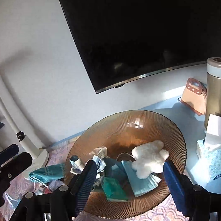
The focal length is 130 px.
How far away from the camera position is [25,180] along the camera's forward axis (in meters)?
0.38

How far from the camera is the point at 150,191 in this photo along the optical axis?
0.660ft

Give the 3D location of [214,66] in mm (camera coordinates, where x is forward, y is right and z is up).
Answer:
(186, 205, 102)

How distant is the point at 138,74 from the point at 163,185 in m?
0.26

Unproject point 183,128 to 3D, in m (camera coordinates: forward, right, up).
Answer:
(0.328, 0.212, -0.047)

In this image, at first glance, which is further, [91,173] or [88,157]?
[88,157]

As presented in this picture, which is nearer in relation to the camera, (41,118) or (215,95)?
(215,95)

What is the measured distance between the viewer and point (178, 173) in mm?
74

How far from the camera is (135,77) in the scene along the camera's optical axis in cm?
32.1

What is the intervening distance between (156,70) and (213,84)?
149 mm

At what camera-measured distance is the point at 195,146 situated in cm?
26.3

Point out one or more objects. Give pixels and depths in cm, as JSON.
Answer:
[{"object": "white desk lamp", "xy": [32, 148], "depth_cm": 44.4}, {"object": "teal mask packet", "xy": [49, 174], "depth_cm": 29.5}, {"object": "gold thermos", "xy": [220, 90], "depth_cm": 20.1}, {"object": "TV", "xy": [158, 28], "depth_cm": 25.8}, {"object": "green packet", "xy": [114, 188], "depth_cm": 21.8}, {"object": "white plush toy", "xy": [148, 159], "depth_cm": 23.9}]

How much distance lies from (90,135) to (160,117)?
19.3 cm

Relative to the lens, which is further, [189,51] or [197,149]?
[189,51]

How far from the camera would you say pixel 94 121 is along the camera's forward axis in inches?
19.52

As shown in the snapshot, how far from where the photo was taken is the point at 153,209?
0.18 meters

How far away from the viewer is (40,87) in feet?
1.34

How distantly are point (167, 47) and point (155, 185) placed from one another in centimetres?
33.0
